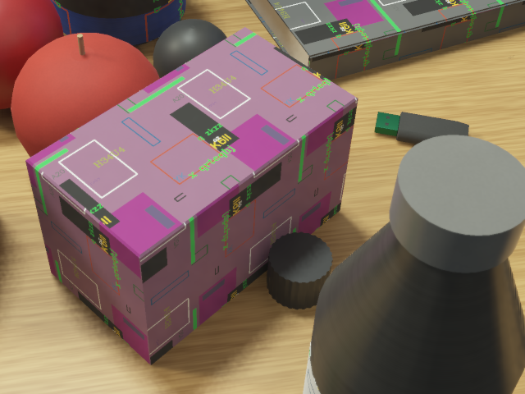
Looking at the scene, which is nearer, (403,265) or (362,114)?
(403,265)

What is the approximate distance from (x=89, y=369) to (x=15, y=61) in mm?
158

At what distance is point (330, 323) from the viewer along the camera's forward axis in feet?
0.745

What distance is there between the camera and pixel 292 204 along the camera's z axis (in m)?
0.384

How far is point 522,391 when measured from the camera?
367 millimetres

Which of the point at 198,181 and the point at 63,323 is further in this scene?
the point at 63,323

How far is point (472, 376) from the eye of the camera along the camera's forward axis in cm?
21.3

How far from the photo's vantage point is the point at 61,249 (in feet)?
1.208

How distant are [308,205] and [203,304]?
0.218ft

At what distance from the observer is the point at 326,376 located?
0.232m

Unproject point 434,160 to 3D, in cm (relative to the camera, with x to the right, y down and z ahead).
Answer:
(3.9, -0.8, 19.8)

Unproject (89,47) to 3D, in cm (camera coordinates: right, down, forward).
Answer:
(-7.9, -6.8, 40.0)

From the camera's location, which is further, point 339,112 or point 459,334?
point 339,112

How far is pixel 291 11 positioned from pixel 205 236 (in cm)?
20.2

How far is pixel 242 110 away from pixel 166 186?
5.2 centimetres

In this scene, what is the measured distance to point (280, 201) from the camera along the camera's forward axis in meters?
0.373

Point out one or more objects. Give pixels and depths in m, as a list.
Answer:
- plug (417,126): 0.459 m

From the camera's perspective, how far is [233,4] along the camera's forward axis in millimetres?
537
